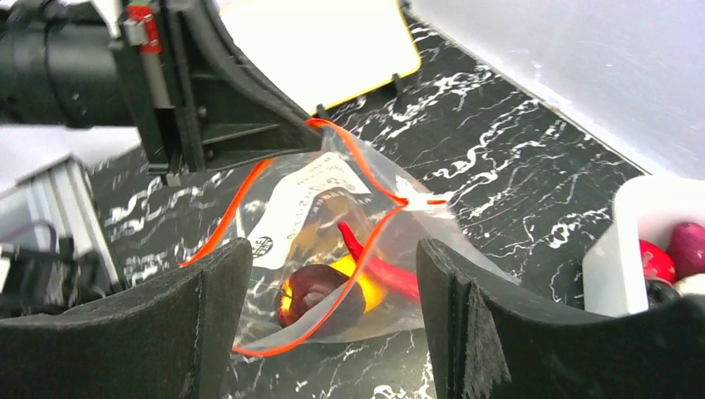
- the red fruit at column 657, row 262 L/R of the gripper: Right
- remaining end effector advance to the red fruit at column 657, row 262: 109 mm
